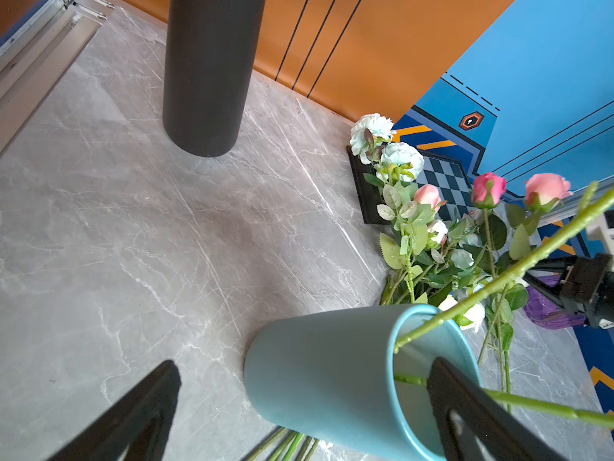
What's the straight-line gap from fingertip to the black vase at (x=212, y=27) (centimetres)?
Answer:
26.6 cm
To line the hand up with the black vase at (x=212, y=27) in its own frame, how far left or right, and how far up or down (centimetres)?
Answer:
left: 8.3 cm; up: 13.2 cm
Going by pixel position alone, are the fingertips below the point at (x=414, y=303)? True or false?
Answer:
true
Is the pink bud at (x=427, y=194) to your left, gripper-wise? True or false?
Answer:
false
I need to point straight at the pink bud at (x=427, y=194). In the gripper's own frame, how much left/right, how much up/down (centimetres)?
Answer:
right: 20.3 cm; down: 6.2 cm
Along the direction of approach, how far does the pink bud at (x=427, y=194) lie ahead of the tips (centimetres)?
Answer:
34.4 cm
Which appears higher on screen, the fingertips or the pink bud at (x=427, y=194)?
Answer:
the pink bud at (x=427, y=194)
